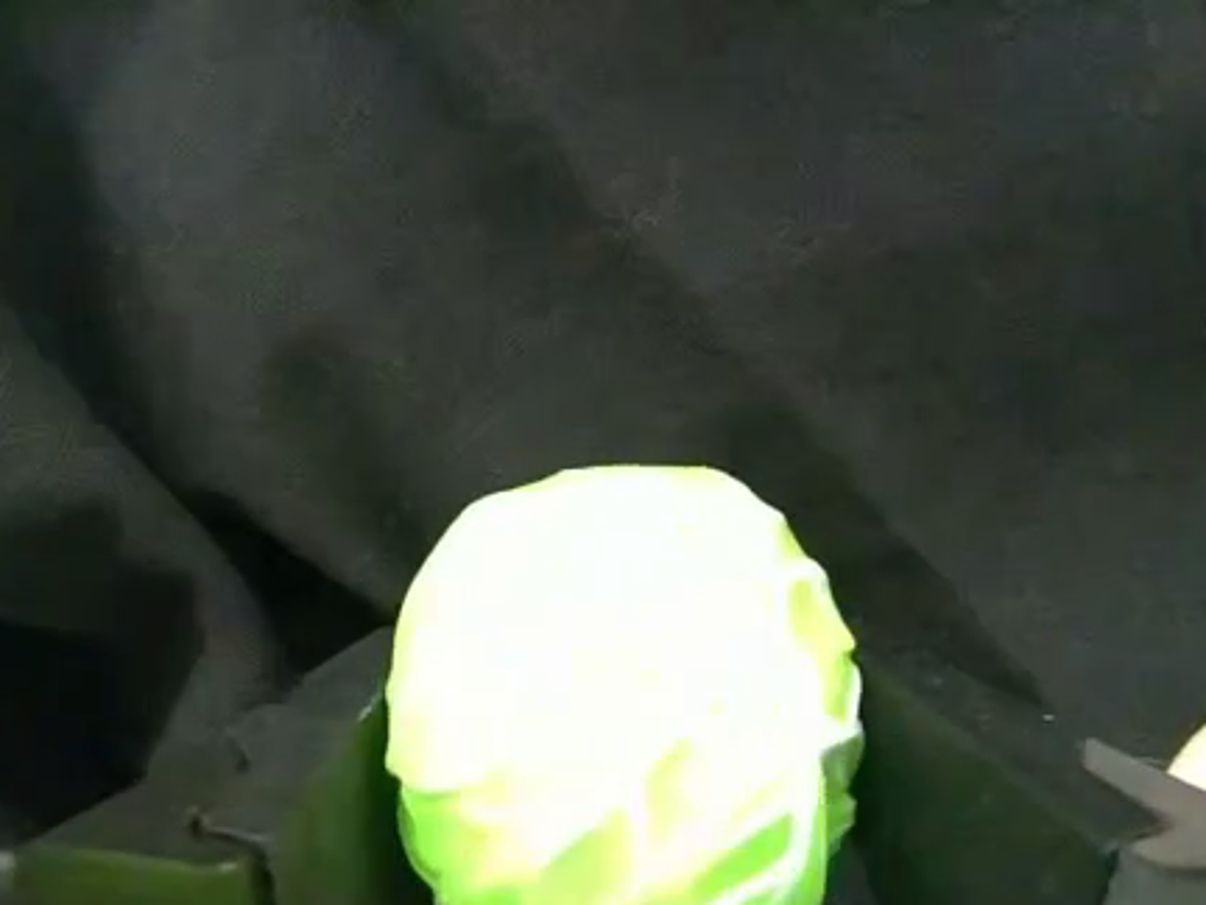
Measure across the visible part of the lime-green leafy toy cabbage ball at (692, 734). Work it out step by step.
Physical span ≈ 4.1 cm
Endpoints: (392, 734), (858, 734)
Span in the image = 858 − 392 = 466 px
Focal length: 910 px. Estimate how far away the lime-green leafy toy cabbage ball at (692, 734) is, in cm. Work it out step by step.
Depth = focal length × physical span / span in the image = 910 × 4.1 / 466 = 8.0 cm
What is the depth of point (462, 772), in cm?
7.3
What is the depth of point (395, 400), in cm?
9.9
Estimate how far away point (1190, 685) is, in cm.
10.9
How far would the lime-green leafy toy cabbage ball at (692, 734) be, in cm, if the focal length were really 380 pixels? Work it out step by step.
Depth = focal length × physical span / span in the image = 380 × 4.1 / 466 = 3.3 cm
